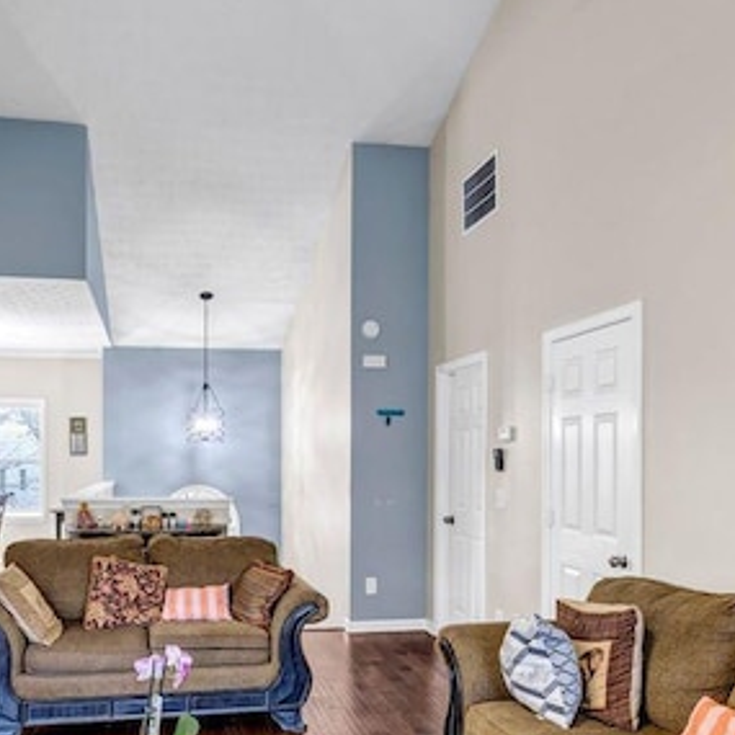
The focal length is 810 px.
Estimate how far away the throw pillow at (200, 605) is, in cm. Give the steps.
Edges: (162, 607), (229, 602)
Physical size ≈ 35.8 cm
Size in pixels = √((229 − 162)² + (607 − 602)²) = 67 px
Distance = focal length × physical size ÷ size in pixels = 810 × 35.8 ÷ 67 = 432.8 cm
